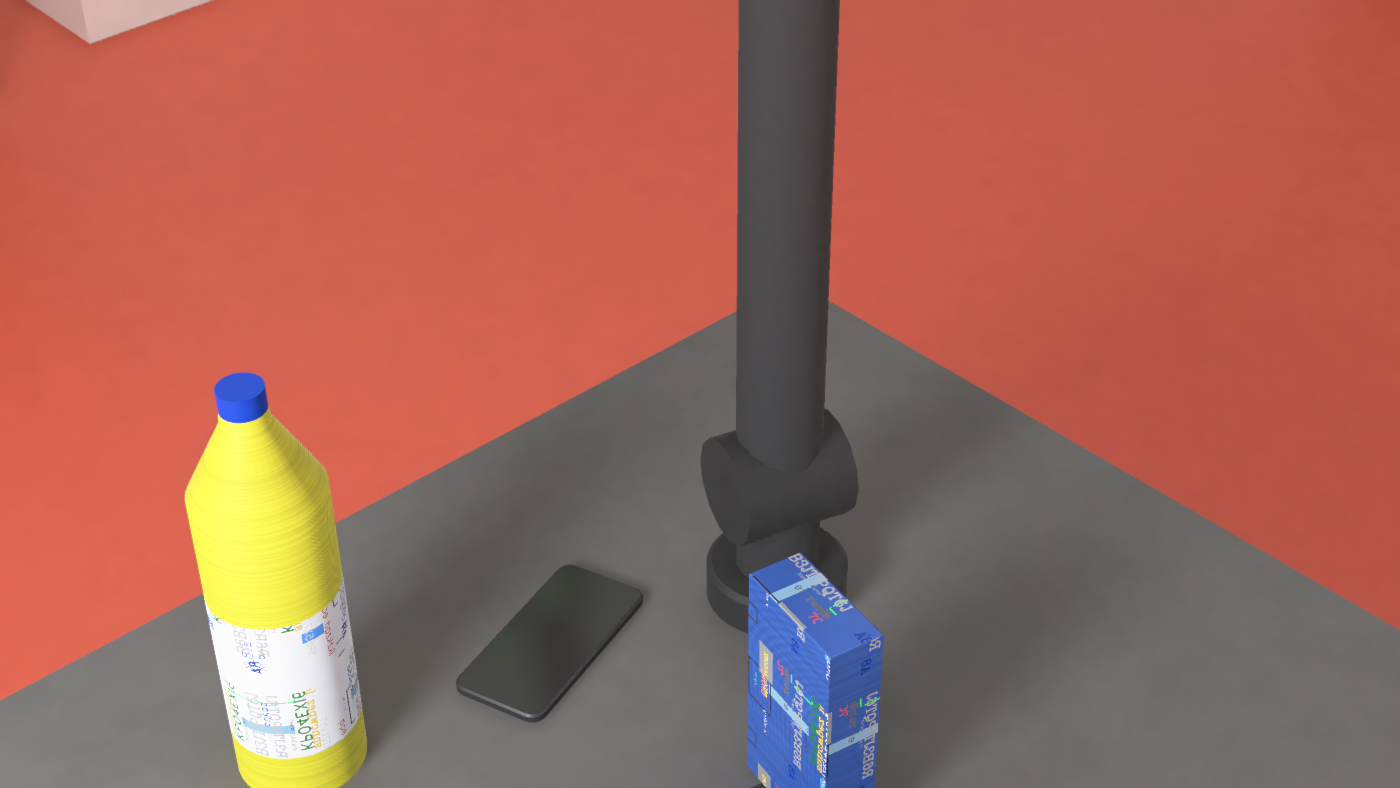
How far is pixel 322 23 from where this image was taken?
3.660 meters

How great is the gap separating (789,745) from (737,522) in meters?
0.187

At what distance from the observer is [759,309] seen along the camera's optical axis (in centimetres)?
137.8

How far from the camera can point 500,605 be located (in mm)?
1555

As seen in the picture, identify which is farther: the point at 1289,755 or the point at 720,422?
the point at 720,422

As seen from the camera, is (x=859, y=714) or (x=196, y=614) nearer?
(x=859, y=714)

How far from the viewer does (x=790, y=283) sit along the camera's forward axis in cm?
136.0

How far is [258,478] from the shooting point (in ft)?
4.133

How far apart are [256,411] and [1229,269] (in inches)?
80.60

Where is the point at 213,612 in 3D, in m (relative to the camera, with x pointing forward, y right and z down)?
(1.321, -0.306, 0.138)

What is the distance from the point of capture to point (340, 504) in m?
2.604

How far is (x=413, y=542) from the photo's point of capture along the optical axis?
1613 mm

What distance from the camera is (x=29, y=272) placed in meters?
3.031

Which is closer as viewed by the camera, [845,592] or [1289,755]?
[1289,755]

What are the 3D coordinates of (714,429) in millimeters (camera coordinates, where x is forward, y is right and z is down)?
(1724, 12, 29)

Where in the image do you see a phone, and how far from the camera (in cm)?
[549,643], 151.0 cm

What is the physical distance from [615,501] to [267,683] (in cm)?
39.0

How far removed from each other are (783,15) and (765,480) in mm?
351

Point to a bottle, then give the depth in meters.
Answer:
(275, 597), 1.296 meters
